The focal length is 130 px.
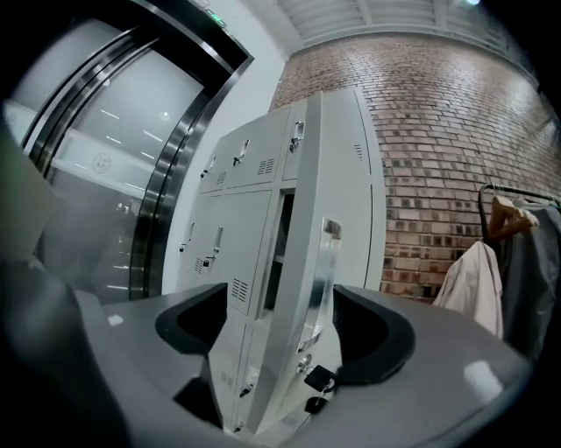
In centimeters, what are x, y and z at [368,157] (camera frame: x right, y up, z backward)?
(23.4, 16.9, -29.2)

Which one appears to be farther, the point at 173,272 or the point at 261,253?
the point at 173,272

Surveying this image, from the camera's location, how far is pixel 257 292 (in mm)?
362

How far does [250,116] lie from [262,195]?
1144 mm

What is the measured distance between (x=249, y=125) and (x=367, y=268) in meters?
0.837

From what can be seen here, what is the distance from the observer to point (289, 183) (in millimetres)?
402

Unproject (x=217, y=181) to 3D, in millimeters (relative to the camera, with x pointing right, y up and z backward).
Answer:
(-322, 209, -634)

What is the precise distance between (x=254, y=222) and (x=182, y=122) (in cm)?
106.5

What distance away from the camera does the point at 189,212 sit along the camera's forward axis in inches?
28.03

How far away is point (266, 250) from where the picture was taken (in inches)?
15.01

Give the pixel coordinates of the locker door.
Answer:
(302, 263)

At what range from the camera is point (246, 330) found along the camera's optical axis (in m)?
0.344

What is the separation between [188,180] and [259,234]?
24.79 inches

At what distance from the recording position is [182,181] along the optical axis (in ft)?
2.168

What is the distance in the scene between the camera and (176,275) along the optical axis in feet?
2.096

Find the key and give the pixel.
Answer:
[320,381]

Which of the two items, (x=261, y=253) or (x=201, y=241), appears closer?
(x=261, y=253)

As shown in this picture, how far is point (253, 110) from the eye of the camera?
1106 mm

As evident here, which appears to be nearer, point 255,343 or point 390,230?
point 255,343
